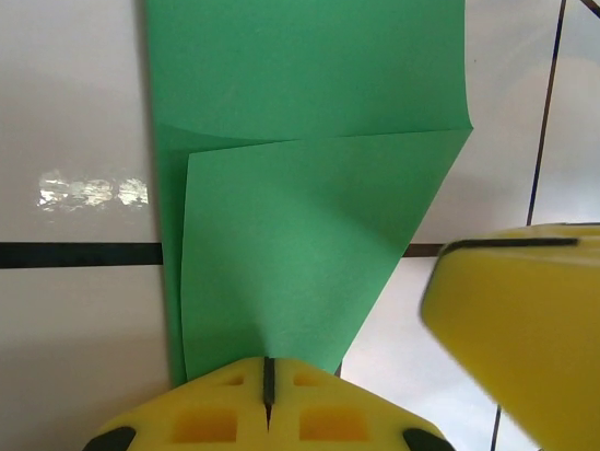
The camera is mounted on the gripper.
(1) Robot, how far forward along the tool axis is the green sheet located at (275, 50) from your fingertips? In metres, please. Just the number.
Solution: 0.023
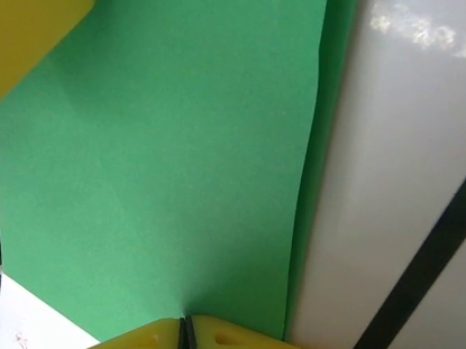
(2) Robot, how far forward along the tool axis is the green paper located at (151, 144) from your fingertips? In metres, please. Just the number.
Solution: 0.014
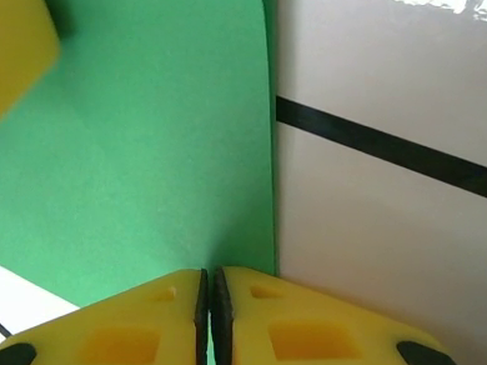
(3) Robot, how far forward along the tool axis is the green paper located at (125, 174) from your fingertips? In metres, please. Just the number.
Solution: 0.018
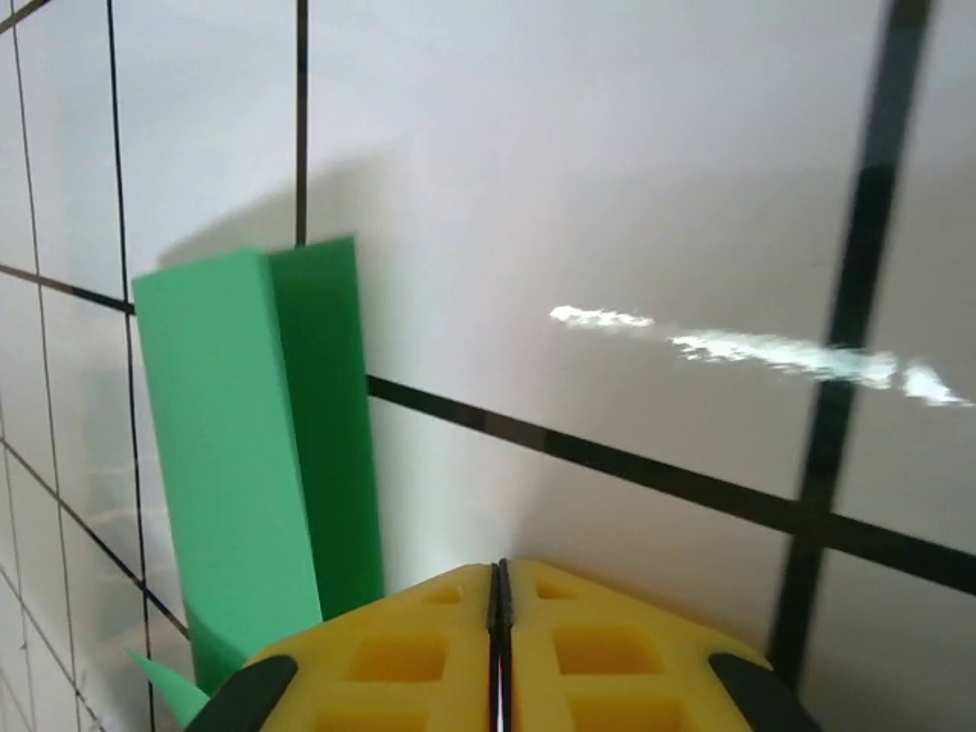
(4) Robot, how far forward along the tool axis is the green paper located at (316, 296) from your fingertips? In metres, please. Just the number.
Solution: 0.042
